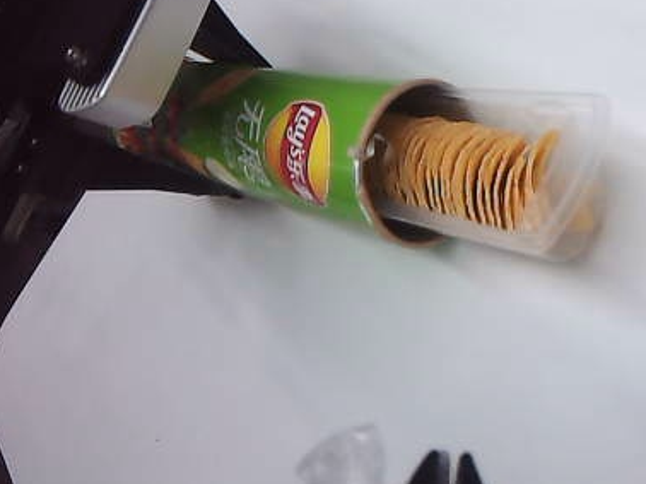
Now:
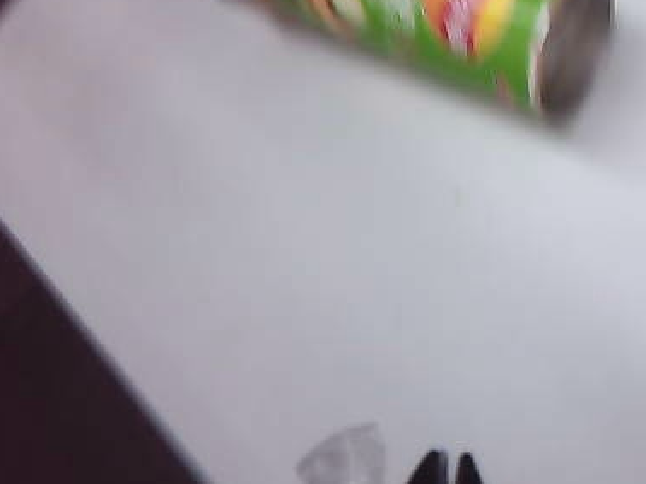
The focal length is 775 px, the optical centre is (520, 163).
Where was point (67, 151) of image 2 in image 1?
[79, 389]
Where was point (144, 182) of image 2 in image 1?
[137, 428]
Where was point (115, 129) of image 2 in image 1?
[119, 365]
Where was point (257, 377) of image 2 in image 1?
out of view
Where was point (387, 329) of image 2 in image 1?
out of view
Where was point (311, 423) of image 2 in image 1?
out of view
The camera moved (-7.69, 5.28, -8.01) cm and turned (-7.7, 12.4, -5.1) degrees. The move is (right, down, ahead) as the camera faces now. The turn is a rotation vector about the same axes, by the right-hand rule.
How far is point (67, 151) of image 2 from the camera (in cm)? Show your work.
Match in image 1: (79, 389)
Lens distortion: small
Without the rotation = (79, 389) rotated by (7.7, -12.4, 5.1) degrees = (-178, 254)
Shift in x = -178 − 67 = -245 px
Pixels from centre = -178 − 520 = -698 px
Depth = (focal length × move right − pixels from centre × move ahead) / shift = (775 × (-7.69) − (-698) × (-8.01)) / (-245) = (-5959.75 − 5590.98) / (-245) = -11550.73 / (-245) = 47.1 cm
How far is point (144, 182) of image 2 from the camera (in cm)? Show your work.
Match in image 1: (137, 428)
Lens distortion: small
Without the rotation = (137, 428) rotated by (7.7, -12.4, 5.1) degrees = (-102, 300)
Shift in x = -102 − 144 = -246 px
Pixels from centre = -102 − 520 = -622 px
Depth = (focal length × move right − pixels from centre × move ahead) / shift = (775 × (-7.69) − (-622) × (-8.01)) / (-246) = (-5959.75 − 4982.22) / (-246) = -10941.97 / (-246) = 44.5 cm
